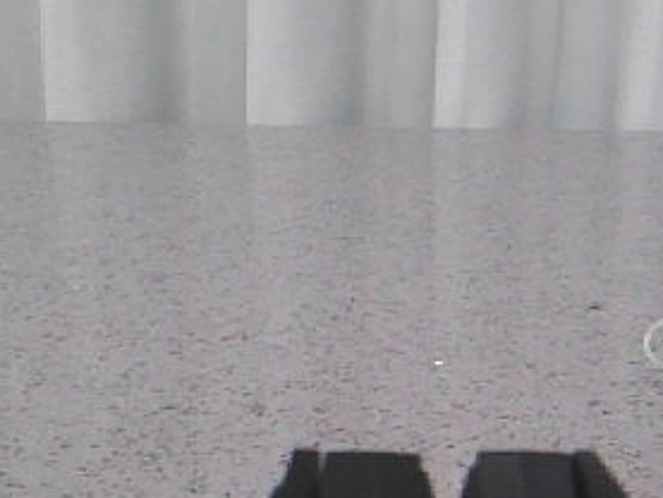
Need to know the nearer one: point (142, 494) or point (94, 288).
point (142, 494)

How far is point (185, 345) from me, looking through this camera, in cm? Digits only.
44.2

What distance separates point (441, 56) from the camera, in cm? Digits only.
79.2

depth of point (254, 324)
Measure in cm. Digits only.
46.2

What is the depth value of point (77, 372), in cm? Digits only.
42.1

